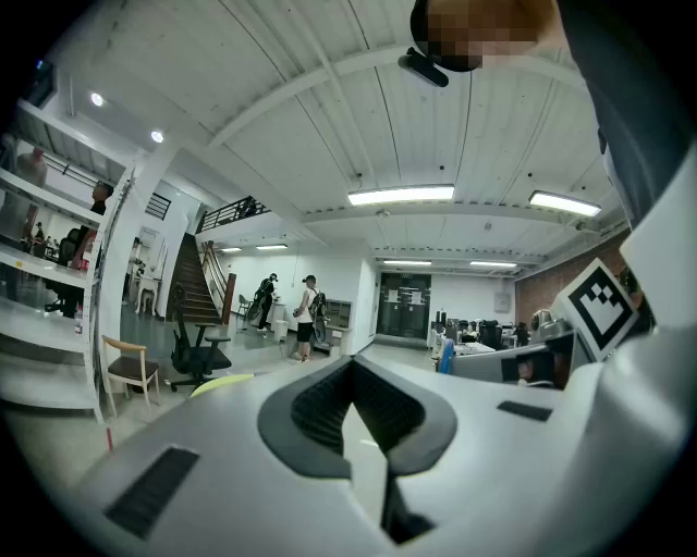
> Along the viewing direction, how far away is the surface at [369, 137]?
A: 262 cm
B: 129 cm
B: 129 cm
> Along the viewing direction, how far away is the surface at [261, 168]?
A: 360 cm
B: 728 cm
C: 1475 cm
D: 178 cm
D: 178 cm
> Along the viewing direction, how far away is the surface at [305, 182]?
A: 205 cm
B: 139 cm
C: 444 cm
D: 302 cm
A: 205 cm
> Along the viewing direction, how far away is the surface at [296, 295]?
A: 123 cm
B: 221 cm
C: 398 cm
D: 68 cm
C: 398 cm
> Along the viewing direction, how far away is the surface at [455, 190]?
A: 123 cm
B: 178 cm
B: 178 cm
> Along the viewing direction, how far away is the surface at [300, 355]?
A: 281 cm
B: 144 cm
A: 281 cm
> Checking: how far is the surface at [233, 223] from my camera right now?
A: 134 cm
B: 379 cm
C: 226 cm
B: 379 cm
